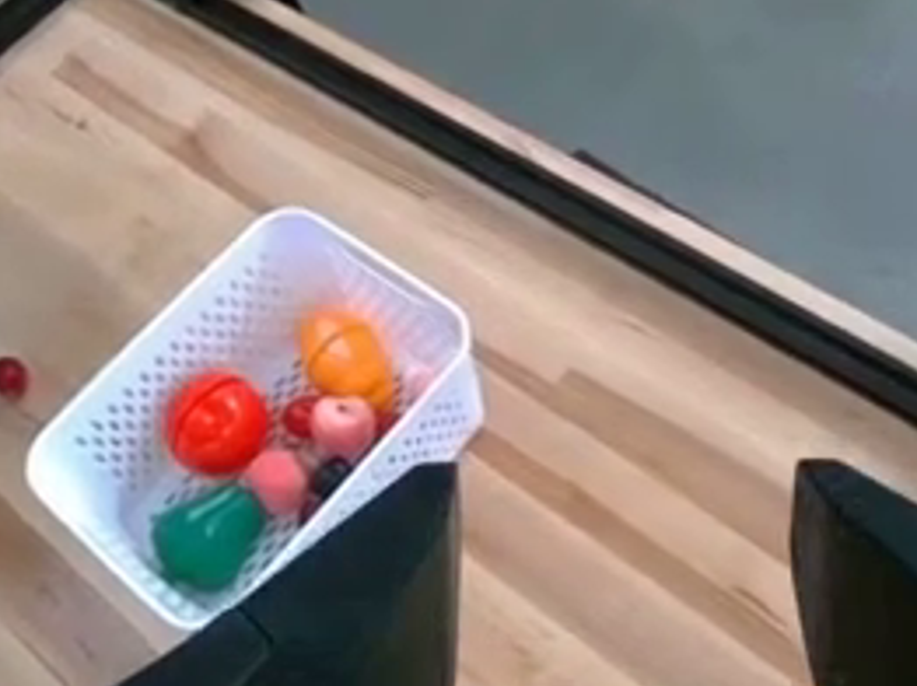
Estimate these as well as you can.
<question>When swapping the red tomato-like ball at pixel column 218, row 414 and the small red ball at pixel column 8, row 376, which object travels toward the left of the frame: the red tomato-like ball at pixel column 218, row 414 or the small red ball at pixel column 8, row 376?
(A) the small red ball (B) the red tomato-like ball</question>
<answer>B</answer>
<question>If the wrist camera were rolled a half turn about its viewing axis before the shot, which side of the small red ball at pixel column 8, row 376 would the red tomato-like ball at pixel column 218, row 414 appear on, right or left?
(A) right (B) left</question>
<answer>B</answer>
